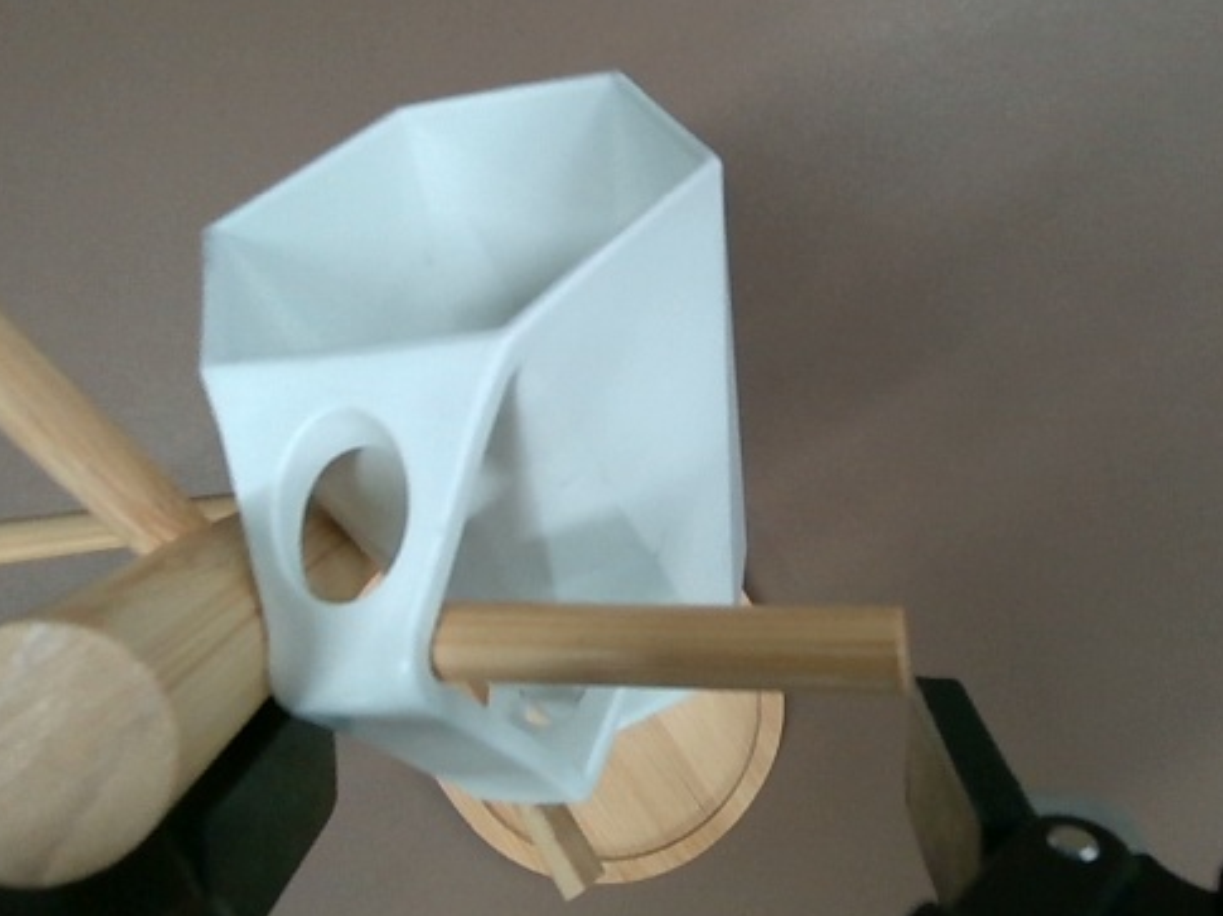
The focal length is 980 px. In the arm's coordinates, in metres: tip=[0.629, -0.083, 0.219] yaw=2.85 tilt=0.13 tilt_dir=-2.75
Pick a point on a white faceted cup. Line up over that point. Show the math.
White faceted cup: at (498, 357)
Spot straight below the gripper: (619, 736)
Error right in the image: about -0.016 m
Error up in the image: about 0.064 m
Image right, in the arm's axes = (cos(yaw), sin(yaw)) = (cos(2.85), sin(2.85)) = (-0.958, 0.287)
Image up, in the arm's axes = (-sin(yaw), cos(yaw)) = (-0.287, -0.958)
Move = error right * image right + error up * image up = -0.016 * (-0.958, 0.287) + 0.064 * (-0.287, -0.958) = (-0.003, -0.066) m
Goal = tip + move = (0.629, -0.083) + (-0.003, -0.066) = (0.626, -0.149) m
Distance to move = sqrt((-0.003)^2 + (-0.066)^2) = 0.066 m
Lined up to begin with (within 0.02 m)? 0.066 >= 0.02, so no
